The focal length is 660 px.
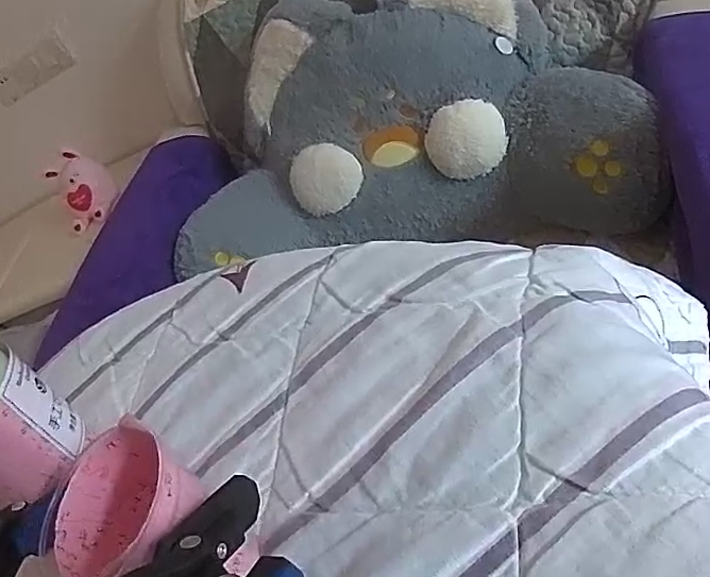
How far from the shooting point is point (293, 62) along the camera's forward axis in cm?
82.0

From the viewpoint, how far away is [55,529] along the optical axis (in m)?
0.22

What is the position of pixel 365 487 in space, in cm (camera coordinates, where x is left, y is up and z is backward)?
(-0.2, -7.5, -24.2)

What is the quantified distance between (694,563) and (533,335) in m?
0.11

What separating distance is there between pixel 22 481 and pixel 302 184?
0.59 meters

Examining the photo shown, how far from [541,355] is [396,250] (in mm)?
113

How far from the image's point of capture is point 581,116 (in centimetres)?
65.1

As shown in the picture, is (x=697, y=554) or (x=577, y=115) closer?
(x=697, y=554)

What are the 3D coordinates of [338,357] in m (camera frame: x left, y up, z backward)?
(0.008, -0.031, -0.295)

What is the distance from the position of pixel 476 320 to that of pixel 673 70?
495 millimetres

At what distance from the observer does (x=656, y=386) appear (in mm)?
220

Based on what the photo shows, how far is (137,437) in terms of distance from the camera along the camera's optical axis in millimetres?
227

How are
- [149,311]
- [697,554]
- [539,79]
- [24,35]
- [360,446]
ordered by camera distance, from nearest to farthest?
[697,554]
[360,446]
[149,311]
[539,79]
[24,35]

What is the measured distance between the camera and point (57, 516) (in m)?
0.22

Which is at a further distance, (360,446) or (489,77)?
(489,77)

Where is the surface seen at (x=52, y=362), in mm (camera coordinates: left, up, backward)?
(217, -43, -429)

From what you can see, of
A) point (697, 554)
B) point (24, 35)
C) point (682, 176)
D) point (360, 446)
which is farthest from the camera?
point (24, 35)

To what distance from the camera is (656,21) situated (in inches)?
27.22

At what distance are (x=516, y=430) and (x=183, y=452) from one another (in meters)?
0.17

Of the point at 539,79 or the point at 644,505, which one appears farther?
the point at 539,79

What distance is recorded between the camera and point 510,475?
0.710 feet

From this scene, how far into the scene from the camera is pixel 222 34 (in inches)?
36.64

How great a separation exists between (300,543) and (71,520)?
90 millimetres
